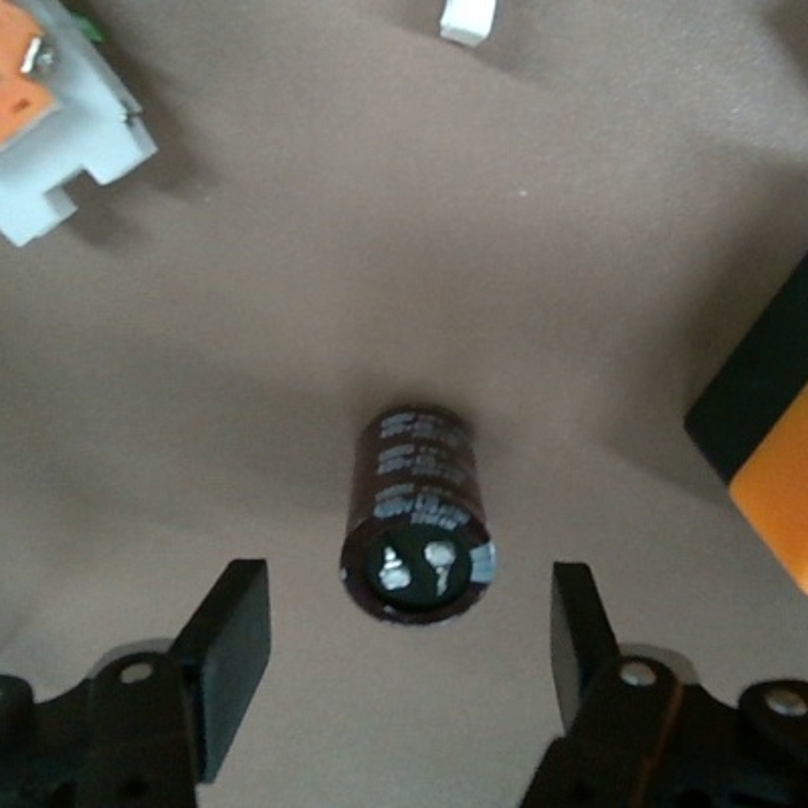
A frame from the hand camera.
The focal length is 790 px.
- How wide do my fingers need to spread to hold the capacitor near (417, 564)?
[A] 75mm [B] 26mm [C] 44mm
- [B] 26mm
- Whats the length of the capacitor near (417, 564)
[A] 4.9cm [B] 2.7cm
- [A] 4.9cm
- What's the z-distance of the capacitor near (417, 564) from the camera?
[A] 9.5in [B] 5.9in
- [B] 5.9in
